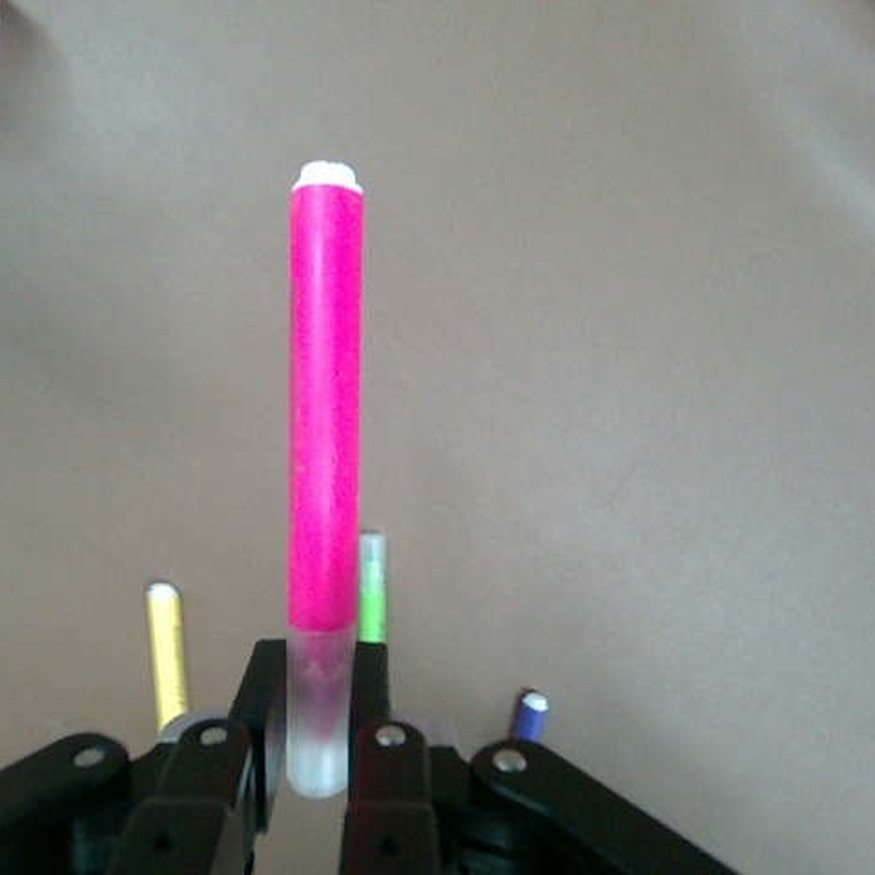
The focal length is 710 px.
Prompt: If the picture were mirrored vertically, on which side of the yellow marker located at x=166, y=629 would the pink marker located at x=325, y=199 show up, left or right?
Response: right

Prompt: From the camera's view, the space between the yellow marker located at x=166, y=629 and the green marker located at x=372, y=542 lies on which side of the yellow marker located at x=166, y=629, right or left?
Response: right

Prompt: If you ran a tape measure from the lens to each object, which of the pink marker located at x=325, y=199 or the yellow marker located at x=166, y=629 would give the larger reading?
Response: the yellow marker

